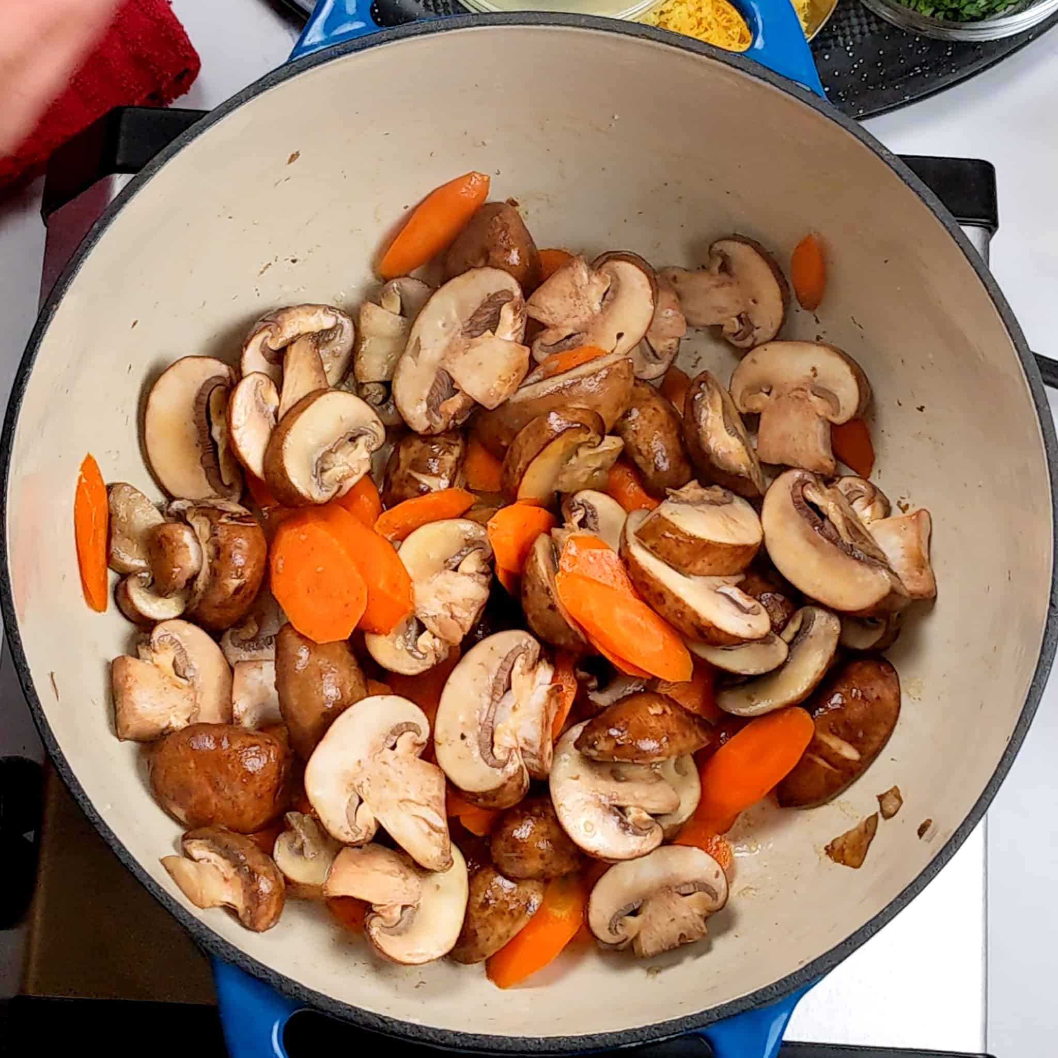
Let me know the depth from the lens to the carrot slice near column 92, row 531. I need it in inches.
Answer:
about 18.5 in
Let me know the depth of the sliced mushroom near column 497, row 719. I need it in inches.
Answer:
about 18.5 in
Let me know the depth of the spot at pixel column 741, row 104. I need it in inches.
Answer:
about 18.6 in
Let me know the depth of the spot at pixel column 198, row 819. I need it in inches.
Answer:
about 17.7 in
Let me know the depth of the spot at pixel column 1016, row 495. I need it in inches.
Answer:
about 17.9 in
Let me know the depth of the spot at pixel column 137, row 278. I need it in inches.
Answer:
about 18.4 in
